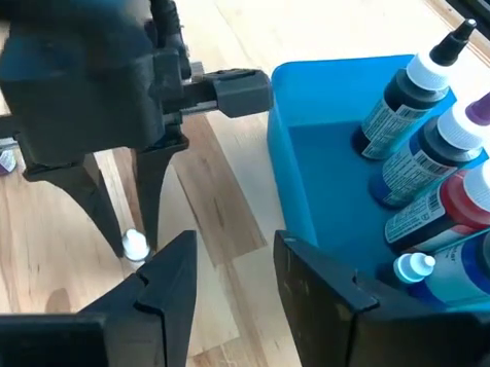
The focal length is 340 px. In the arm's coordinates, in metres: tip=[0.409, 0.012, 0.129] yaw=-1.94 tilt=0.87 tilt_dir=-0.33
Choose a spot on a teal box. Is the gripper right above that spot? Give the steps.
Teal box: at (346, 134)
Spot straight below the gripper: (232, 310)
Gap right in the picture ≈ 0.105 m
Gap up in the picture ≈ 0.148 m
Picture right, in the arm's axes = (cos(yaw), sin(yaw)) = (cos(-1.94), sin(-1.94)) = (-0.361, -0.933)
Picture up, in the arm's axes = (-sin(yaw), cos(yaw)) = (0.933, -0.361)
Move = gap right × picture right + gap up × picture up = 0.105 × (-0.361, -0.933) + 0.148 × (0.933, -0.361) = (0.100, -0.151) m
Goal = tip + move = (0.409, 0.012) + (0.100, -0.151) = (0.509, -0.139) m
Distance to move = √(0.100² + (-0.151)²) = 0.181 m
Lined up (within 0.02 m)? 0.181 ≥ 0.02, so no
